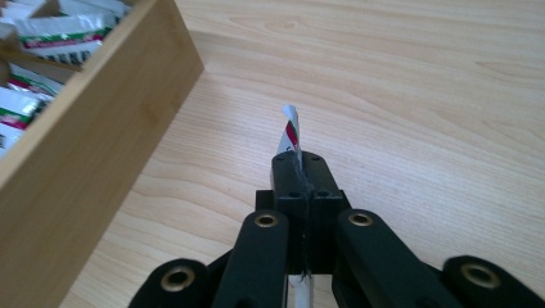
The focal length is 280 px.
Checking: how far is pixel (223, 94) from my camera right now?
9.0 inches
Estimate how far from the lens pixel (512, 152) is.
7.0 inches
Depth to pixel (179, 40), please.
8.1 inches
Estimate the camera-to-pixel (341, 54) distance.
9.2 inches
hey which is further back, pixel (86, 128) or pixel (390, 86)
pixel (390, 86)
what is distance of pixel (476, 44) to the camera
8.8 inches
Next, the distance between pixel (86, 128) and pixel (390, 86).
8.1 inches
